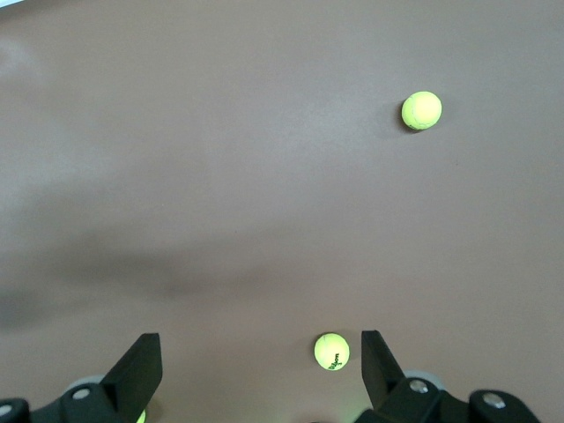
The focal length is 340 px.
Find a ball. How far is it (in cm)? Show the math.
Pixel: (330, 351)
Endpoints: (331, 332), (331, 370)
Apparent size = 370 - 332 = 38 px
Physical size ≈ 6.8 cm
Distance from the camera = focal length · physical size / apparent size = 340 · 6.8 / 38 = 60.8 cm
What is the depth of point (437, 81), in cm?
62.4
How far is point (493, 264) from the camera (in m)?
0.670
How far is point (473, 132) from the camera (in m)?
0.635
